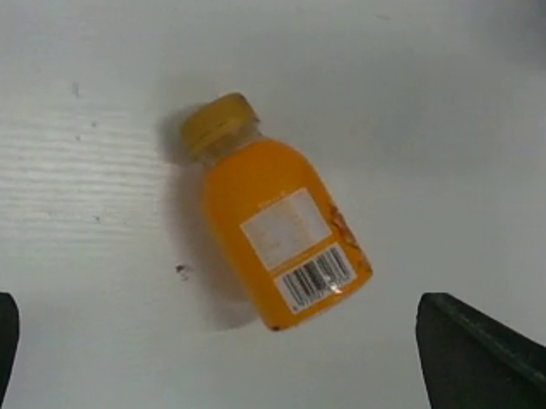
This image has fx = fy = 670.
Question: Estimate the true distance between the surface at (x=103, y=192) and the bottle seen at (x=279, y=237). Answer in inches.
Answer: 3.7

Question: Tell me the distance from the camera to the bottle seen at (x=279, y=237). Answer in inches.
Answer: 12.3

Question: Estimate depth: the surface at (x=7, y=183). Answer in inches.
Answer: 12.3

Question: i need the depth for the surface at (x=93, y=120)
Answer in inches.
Answer: 13.1

